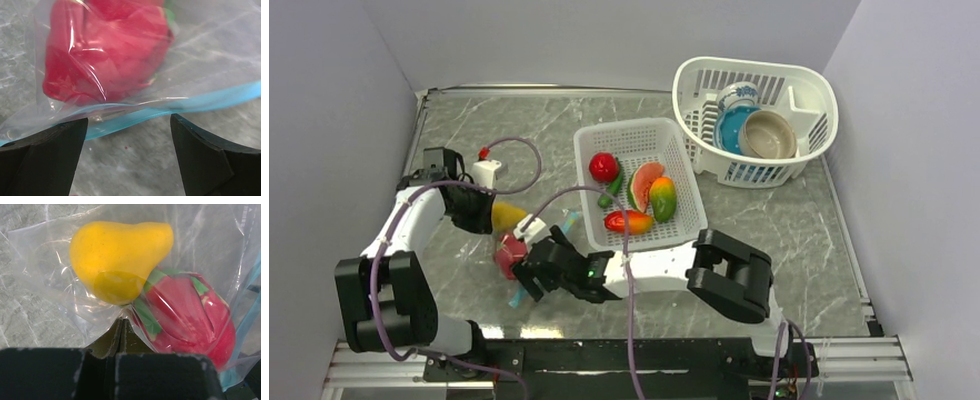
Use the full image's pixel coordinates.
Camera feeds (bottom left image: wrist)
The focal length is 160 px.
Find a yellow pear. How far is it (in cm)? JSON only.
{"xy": [118, 257], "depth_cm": 12.1}
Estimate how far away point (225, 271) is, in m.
0.217
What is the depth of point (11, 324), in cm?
20.6
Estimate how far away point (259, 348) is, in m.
0.287
